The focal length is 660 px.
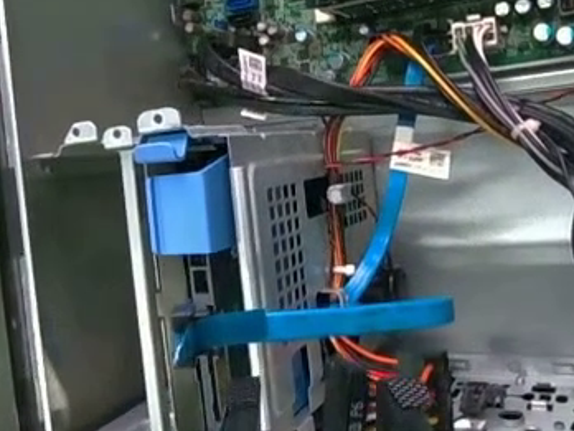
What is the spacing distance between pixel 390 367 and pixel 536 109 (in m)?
0.112

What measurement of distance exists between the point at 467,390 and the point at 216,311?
146 mm

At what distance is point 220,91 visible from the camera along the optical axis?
11.71 inches

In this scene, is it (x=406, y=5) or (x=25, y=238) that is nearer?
(x=25, y=238)

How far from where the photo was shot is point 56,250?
0.829 ft

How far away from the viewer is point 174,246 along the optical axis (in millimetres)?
215

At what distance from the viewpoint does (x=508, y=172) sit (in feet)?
1.044

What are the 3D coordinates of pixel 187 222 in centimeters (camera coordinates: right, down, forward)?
(-3.2, 0.2, 21.3)

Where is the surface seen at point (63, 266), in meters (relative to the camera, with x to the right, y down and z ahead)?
(-0.088, 0.020, 0.258)

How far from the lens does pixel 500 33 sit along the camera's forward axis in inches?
11.29

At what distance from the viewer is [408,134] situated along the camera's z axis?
0.901 ft

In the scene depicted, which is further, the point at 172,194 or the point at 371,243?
the point at 371,243

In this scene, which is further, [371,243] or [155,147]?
[371,243]

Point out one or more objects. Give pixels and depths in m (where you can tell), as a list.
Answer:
- black connector [345, 410]: 0.165 m
- blue flat disk wire [317, 329]

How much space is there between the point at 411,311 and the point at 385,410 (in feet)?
0.153

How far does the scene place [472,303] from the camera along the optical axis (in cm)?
33.6

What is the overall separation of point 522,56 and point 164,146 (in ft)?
0.570

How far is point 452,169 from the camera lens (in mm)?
330
